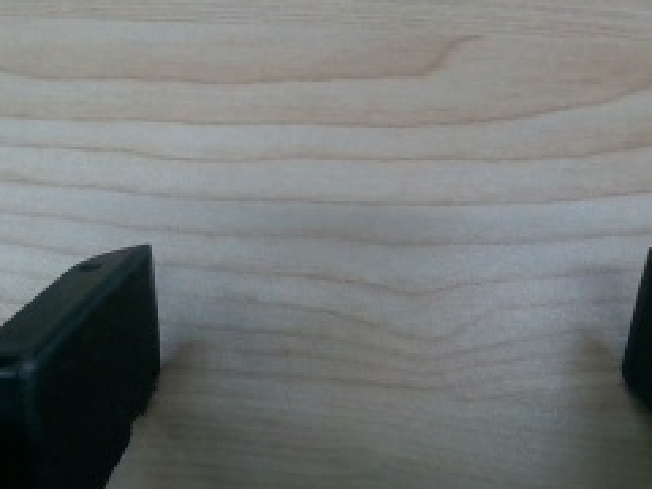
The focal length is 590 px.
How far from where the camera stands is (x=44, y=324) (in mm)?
66

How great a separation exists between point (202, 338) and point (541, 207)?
7.1 centimetres

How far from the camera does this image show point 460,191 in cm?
11.9

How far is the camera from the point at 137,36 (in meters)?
0.140

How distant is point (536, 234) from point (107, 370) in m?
0.082

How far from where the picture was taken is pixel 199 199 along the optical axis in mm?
118

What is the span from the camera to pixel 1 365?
6.0 centimetres

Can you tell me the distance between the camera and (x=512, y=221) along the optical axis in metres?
0.116

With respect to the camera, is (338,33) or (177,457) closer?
(177,457)

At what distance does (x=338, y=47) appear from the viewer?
13.8cm

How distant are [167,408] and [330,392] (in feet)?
0.091

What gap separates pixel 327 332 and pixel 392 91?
2.28 inches

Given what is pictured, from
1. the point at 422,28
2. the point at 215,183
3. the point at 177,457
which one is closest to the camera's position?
the point at 177,457

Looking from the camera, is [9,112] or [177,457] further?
[9,112]

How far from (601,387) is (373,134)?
6.6 centimetres

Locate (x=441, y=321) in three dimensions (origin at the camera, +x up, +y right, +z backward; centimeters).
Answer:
(-1.4, 2.1, -10.7)

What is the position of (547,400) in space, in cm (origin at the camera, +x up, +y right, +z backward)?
(-2.7, 3.8, -10.1)

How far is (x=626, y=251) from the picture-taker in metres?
0.114

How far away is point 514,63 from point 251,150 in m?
0.064

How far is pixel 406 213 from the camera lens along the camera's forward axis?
0.383 feet

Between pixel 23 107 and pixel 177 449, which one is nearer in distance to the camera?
pixel 177 449

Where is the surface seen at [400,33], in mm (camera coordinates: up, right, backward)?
(50, 18, -140)

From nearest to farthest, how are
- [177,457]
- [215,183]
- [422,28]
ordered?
[177,457], [215,183], [422,28]
